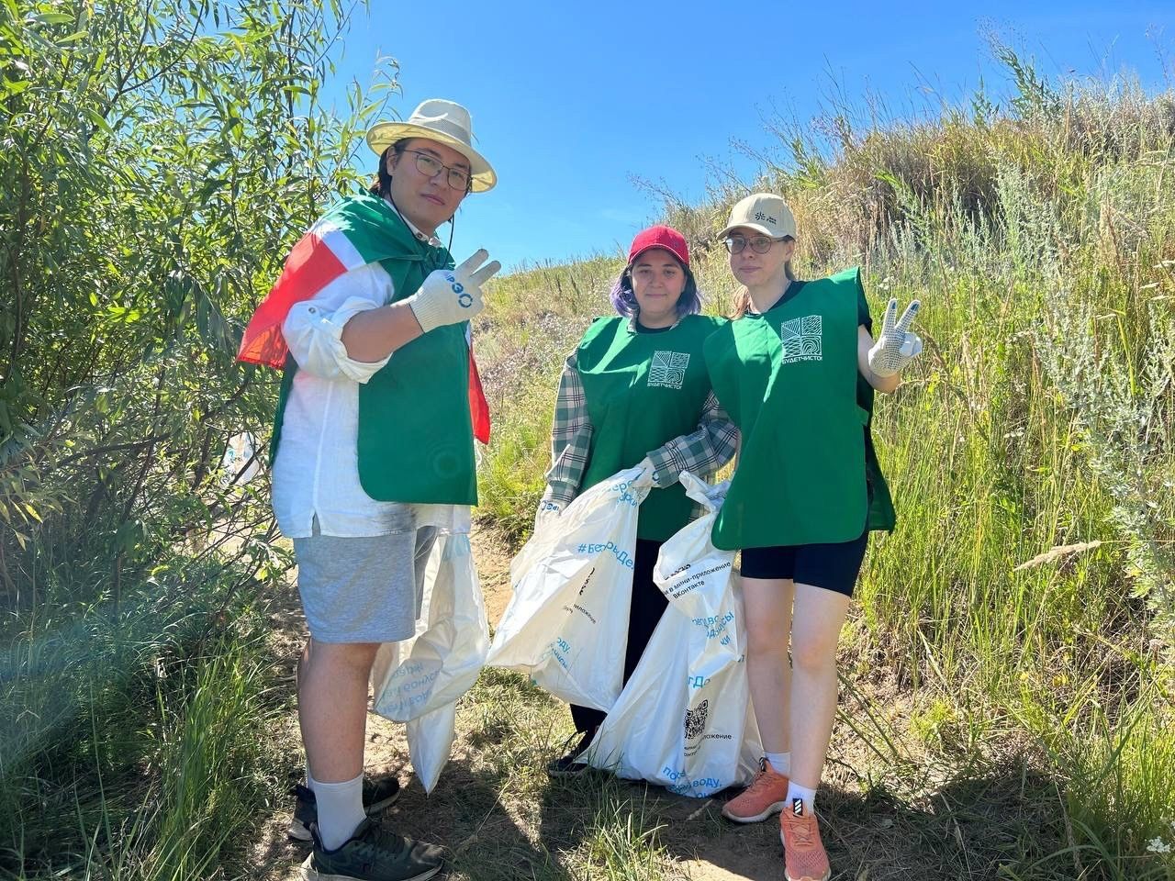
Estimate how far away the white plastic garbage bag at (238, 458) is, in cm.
313.3
